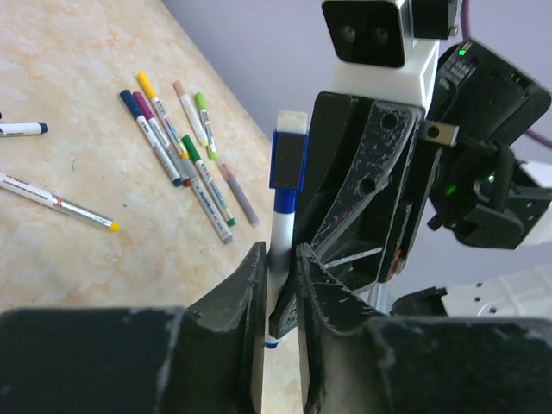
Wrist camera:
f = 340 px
Input: Which one is more distant from the lens: pixel [128, 14] or pixel [539, 311]?
A) pixel [128, 14] B) pixel [539, 311]
Output: A)
Input: Quick one: depth of pixel [39, 90]?
A) 329 mm B) 188 mm
Output: A)
Input: Give the depth of pixel [159, 330] relative to the camera.
A) 33 mm B) 21 mm
Output: A)
Input: Pixel [68, 185] from pixel [128, 14], distance?
A) 387 mm B) 765 mm
Output: A)
Input: Pixel [68, 185] vs pixel [391, 226], which is nearer the lens?
A) pixel [391, 226] B) pixel [68, 185]
Output: A)
